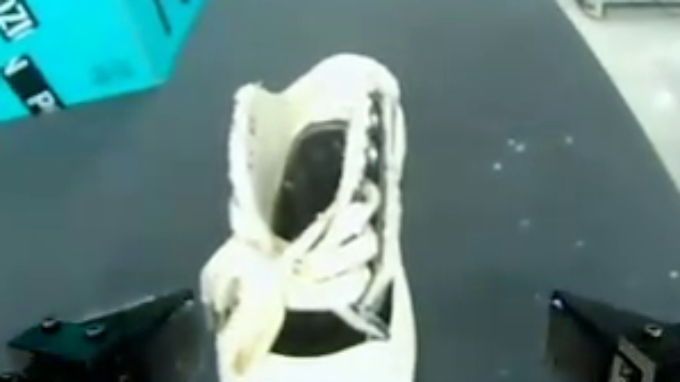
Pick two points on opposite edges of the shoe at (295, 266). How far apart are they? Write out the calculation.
True size ≈ 9.0 cm
Opposite edges: (202, 271), (402, 261)
Apparent size = √((402 - 202)² + (271 - 261)²) = 200 px
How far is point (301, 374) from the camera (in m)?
0.177
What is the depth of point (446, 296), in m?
0.255
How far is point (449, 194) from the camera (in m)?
0.307
